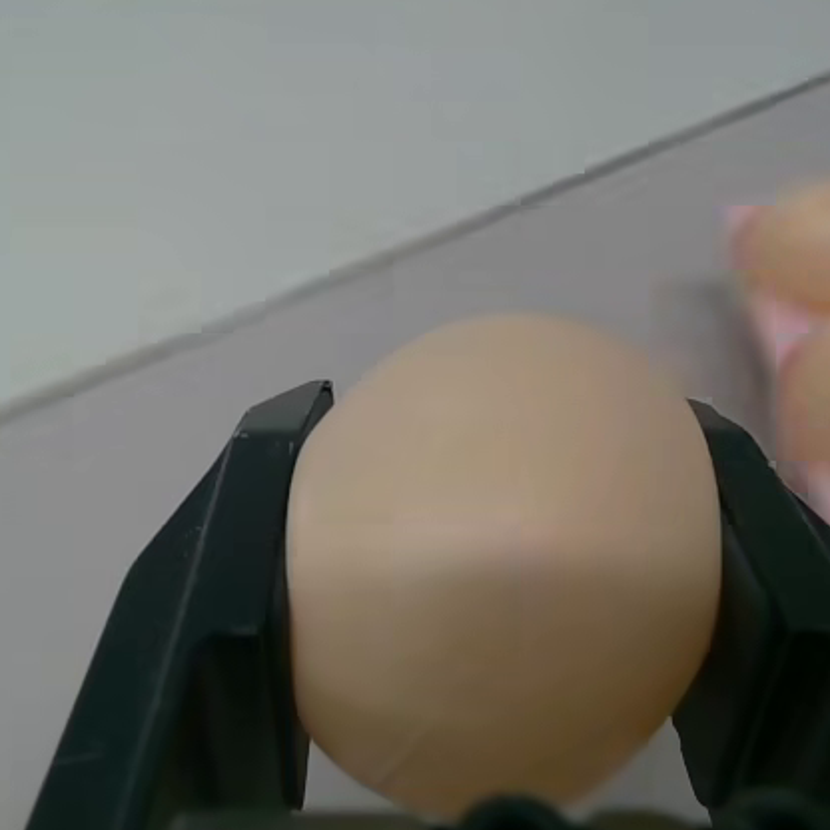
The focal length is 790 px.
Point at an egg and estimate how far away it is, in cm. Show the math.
Position in the image: (505, 519)
Edges: (288, 566), (719, 566)
Apparent span = 719 - 288 = 431 px
Real span ~ 3.6 cm
Distance from the camera = focal length * real span / apparent span = 790 * 3.6 / 431 = 6.6 cm
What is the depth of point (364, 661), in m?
0.063
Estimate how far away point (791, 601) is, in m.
0.062
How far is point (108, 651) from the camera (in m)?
0.060
